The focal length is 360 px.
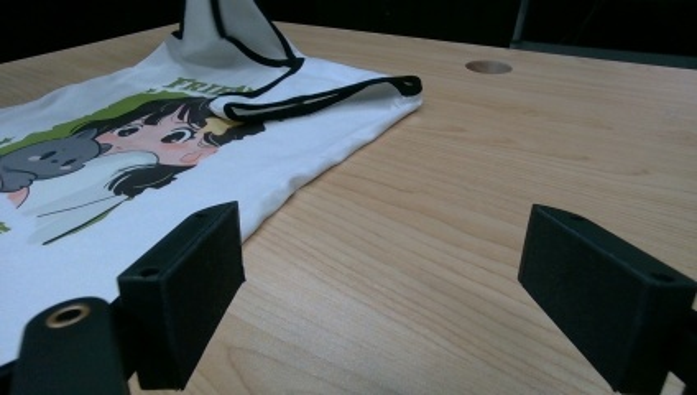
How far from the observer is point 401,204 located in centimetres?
20.5

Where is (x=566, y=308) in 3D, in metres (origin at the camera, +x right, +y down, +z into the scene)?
(0.052, 0.027, 0.085)

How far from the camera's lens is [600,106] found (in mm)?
306

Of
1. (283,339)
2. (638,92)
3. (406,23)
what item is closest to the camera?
(283,339)

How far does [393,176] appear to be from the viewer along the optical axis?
0.746 feet

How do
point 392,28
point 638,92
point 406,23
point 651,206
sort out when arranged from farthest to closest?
point 406,23 > point 392,28 > point 638,92 > point 651,206

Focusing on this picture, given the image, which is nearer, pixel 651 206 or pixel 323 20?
pixel 651 206

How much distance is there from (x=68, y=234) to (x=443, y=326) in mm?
196

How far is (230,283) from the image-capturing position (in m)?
0.089

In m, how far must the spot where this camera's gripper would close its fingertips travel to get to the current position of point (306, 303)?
0.062

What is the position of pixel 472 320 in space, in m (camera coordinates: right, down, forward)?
(0.051, 0.050, 0.144)

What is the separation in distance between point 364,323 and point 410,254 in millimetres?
45

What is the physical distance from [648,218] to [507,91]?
0.608 feet

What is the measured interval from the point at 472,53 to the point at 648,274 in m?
0.434

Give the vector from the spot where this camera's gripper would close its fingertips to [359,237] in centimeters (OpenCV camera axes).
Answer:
(-0.3, 1.4, 7.2)

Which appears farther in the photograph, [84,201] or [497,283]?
[84,201]

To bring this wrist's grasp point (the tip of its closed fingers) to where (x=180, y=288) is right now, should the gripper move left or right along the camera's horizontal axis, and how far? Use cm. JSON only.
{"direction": "left", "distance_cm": 4.0}

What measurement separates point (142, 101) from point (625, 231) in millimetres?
387

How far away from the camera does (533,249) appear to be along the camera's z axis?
0.317 ft

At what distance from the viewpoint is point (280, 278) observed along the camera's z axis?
16.4cm

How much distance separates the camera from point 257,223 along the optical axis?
0.193m

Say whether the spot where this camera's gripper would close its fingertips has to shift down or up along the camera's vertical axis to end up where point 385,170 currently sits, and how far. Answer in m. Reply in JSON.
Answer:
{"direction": "up", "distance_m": 0.024}

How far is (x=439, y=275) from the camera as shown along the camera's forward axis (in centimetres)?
16.3

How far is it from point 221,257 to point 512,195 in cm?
17.9

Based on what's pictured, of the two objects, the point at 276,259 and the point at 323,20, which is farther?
the point at 323,20

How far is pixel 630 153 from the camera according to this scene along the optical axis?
9.50 inches

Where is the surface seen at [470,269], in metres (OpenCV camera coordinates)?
(0.057, 0.033, 0.166)
